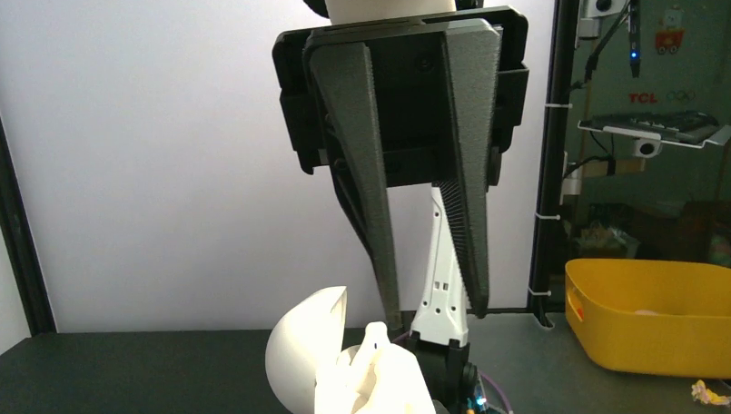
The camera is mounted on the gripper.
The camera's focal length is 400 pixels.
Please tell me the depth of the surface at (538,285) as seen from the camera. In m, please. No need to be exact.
Depth: 0.78 meters.
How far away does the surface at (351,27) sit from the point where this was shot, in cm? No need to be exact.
14 centimeters or so.
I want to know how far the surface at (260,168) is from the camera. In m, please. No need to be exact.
0.75 meters, roughly.
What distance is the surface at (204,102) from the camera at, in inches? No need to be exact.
The camera is 28 inches from the surface at (204,102).
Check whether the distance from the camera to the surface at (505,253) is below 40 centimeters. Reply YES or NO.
NO
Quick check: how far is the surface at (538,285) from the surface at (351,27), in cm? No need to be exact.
About 76 centimeters, straight-line.
